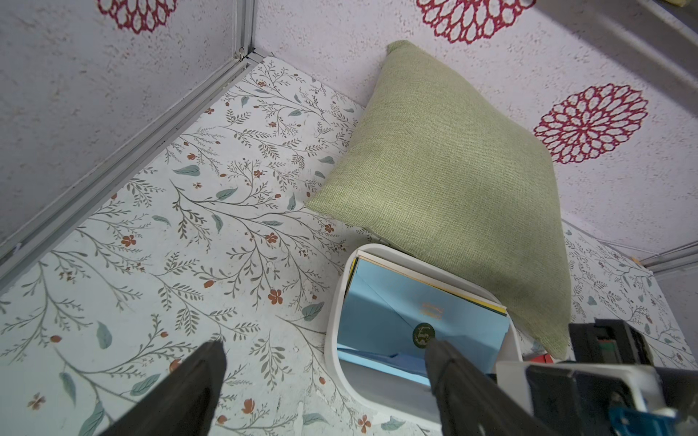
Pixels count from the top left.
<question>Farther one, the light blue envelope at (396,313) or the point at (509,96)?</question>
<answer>the point at (509,96)</answer>
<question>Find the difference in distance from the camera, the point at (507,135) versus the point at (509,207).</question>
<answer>0.070 m</answer>
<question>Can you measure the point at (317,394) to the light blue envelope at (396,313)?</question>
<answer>0.120 m</answer>
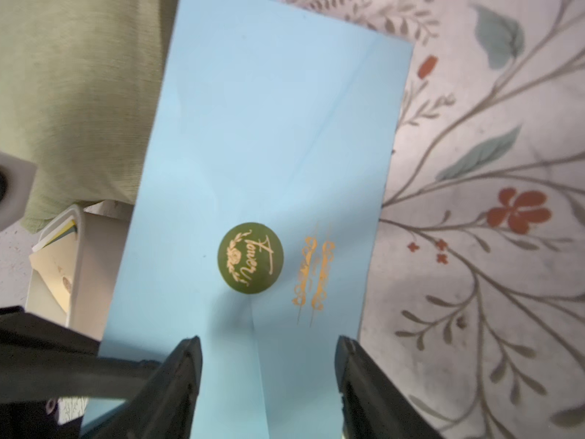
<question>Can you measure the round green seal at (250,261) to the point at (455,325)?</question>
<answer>0.083 m</answer>
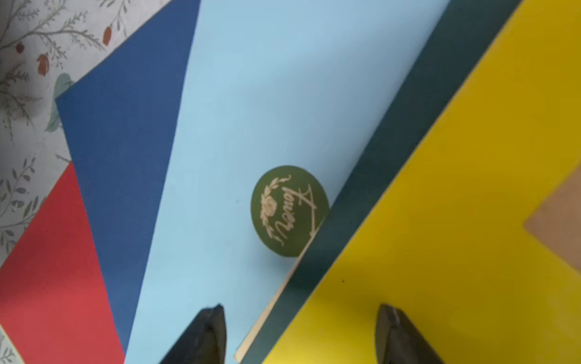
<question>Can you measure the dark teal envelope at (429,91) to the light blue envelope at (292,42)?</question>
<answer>0.048 m</answer>
